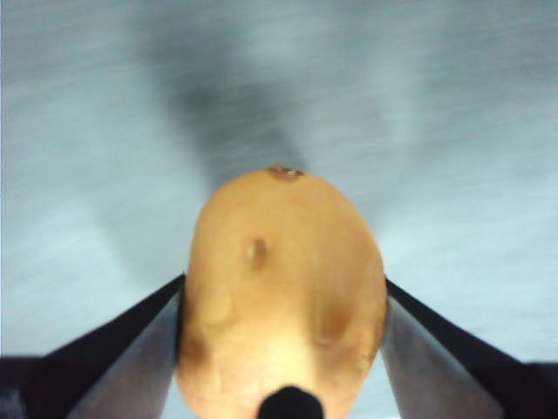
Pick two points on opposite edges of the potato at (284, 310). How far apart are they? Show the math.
True size ≈ 5.4 cm
Edge pixels: (276, 390), (299, 170)
Apparent size = √((299 − 276)² + (390 − 170)²) = 221 px
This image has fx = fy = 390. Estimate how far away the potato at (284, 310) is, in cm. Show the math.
Depth = focal length × true size ÷ apparent size = 390 × 5.4 ÷ 221 = 9.5 cm
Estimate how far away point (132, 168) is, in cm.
15.2
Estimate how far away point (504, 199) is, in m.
0.155
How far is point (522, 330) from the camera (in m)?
0.185
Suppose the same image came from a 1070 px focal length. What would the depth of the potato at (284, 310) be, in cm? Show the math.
Depth = focal length × true size ÷ apparent size = 1070 × 5.4 ÷ 221 = 26.1 cm
